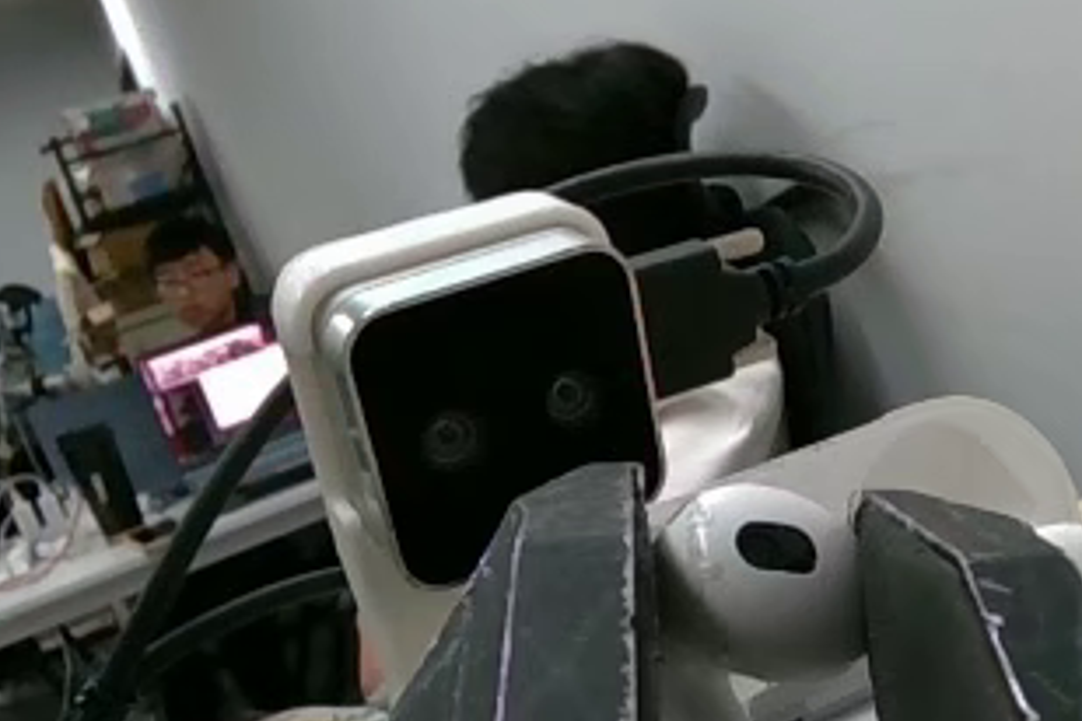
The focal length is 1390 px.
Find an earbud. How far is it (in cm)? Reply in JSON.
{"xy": [754, 565], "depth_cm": 9.9}
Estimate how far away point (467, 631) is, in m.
0.07
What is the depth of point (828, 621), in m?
0.10
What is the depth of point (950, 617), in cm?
7.7
